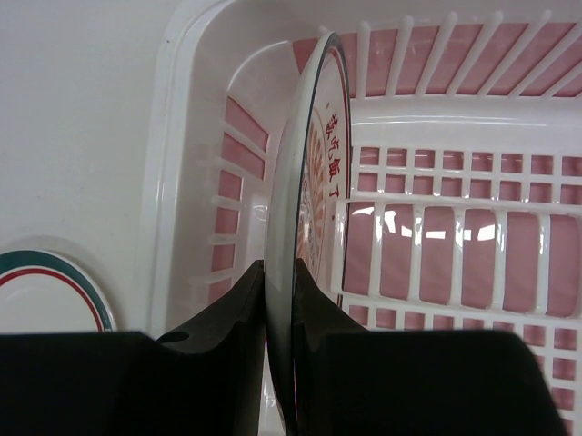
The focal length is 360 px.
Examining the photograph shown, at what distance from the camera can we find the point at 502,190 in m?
0.25

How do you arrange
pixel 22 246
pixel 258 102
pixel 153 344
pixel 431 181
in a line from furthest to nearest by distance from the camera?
pixel 22 246, pixel 431 181, pixel 258 102, pixel 153 344

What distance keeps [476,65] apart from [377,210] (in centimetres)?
11.1

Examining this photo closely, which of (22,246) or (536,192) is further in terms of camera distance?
(22,246)

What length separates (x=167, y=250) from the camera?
0.15 m

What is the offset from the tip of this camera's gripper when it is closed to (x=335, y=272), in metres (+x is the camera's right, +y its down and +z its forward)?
(0.036, 0.018, 0.114)

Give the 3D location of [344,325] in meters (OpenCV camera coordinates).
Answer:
(0.011, 0.023, 0.080)

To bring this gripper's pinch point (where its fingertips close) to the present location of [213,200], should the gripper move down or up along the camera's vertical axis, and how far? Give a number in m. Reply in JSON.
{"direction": "up", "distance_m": 0.029}

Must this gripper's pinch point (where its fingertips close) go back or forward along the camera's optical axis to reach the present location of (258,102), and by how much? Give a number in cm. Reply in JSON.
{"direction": "forward", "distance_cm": 6.1}

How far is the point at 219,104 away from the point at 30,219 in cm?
26.5

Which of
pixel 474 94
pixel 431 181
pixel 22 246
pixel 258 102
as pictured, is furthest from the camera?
pixel 22 246

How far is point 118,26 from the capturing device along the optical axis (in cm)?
32.6

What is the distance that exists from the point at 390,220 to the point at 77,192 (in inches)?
10.82

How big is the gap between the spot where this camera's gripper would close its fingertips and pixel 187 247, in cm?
4.2

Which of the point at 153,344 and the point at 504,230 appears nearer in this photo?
the point at 153,344

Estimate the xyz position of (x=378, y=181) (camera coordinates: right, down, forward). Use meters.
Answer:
(0.064, -0.029, 0.267)

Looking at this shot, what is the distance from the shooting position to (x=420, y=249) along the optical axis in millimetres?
258

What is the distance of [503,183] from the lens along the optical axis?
0.25 meters

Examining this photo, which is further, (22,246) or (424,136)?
(22,246)

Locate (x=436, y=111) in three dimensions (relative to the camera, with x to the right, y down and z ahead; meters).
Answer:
(0.103, -0.078, 0.255)

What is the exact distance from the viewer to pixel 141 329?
0.485 ft

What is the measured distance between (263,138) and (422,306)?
0.16 m

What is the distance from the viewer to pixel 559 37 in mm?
174

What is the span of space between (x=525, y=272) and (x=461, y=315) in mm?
53

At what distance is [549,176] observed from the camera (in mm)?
248

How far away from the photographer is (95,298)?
30.7 centimetres

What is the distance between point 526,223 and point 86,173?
0.36m
